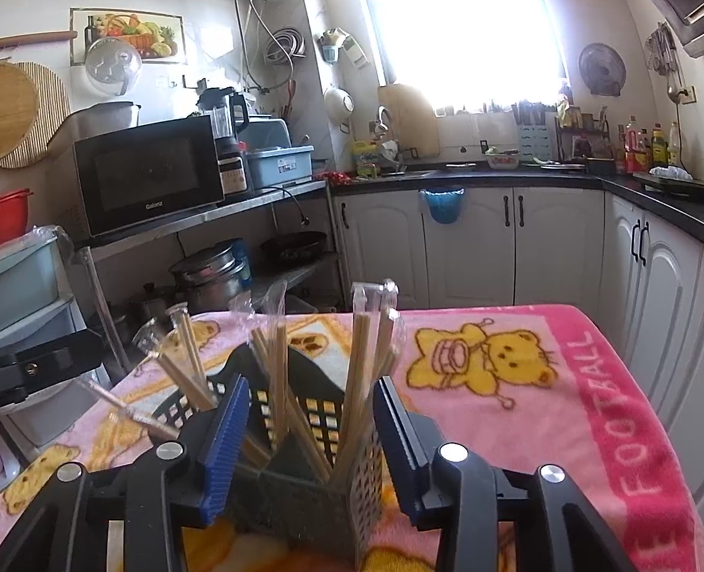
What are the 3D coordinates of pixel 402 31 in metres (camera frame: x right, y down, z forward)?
(0.370, -1.588, 1.734)

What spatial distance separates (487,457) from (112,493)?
32.6cm

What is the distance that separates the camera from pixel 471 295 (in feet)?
4.968

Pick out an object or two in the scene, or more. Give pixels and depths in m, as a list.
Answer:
- blanket (540, 437): 0.299 m
- microwave (145, 177): 0.740 m

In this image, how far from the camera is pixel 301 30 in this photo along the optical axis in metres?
1.564

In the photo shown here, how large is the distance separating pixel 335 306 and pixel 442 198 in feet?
2.405

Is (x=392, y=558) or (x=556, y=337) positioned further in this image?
(x=556, y=337)

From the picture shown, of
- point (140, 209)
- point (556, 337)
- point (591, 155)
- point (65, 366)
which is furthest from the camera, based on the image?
point (591, 155)

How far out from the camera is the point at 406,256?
5.184ft

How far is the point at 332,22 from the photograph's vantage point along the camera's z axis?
69.03 inches

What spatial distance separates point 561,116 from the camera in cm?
139.8

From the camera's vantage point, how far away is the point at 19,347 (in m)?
0.497

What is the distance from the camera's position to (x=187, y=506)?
0.192 feet

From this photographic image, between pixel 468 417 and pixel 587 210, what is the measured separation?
123.3cm

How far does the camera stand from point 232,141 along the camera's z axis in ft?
3.593

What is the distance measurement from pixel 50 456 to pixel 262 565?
369mm

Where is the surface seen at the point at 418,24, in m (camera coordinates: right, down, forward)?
(0.466, -1.608, 1.674)

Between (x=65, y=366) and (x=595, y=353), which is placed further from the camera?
(x=595, y=353)
